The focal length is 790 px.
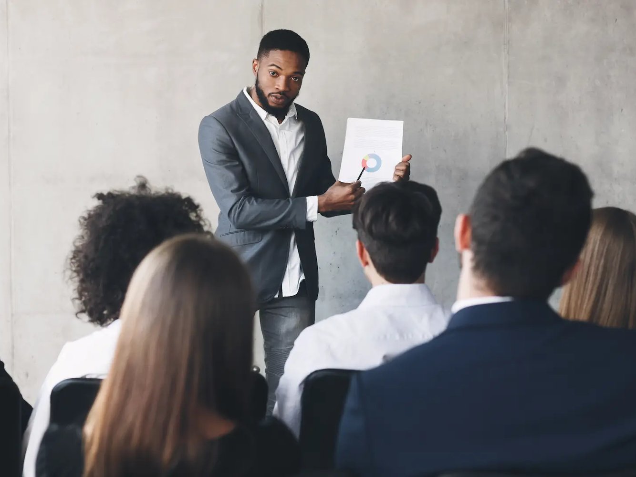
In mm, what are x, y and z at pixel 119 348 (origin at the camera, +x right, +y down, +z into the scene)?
(-278, 155, 1108)

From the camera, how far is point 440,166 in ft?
12.1

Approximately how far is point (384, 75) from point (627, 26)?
118 cm

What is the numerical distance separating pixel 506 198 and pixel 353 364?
0.71m

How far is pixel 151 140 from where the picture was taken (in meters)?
3.61

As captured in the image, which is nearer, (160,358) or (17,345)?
(160,358)

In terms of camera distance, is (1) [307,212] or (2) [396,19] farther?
(2) [396,19]

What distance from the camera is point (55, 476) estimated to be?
1.14 m

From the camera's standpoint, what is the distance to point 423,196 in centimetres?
204

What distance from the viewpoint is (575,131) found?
3704mm

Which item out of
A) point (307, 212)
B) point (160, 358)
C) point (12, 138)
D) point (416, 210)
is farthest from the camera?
point (12, 138)

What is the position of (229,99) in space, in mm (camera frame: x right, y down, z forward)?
(-407, -638, 3607)

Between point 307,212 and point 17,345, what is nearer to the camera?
point 307,212

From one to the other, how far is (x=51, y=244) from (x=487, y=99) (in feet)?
6.99

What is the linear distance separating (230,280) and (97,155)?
2.67 metres

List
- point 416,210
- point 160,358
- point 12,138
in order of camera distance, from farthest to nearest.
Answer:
1. point 12,138
2. point 416,210
3. point 160,358

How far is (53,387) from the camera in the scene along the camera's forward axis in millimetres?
1517

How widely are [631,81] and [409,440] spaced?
3134mm

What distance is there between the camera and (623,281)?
5.86 ft

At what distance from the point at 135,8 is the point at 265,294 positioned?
59.0 inches

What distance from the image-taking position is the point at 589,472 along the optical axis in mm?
1067

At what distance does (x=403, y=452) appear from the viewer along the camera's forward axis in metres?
1.09

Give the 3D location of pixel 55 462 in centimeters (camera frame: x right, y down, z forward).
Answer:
(-38, 33, 114)
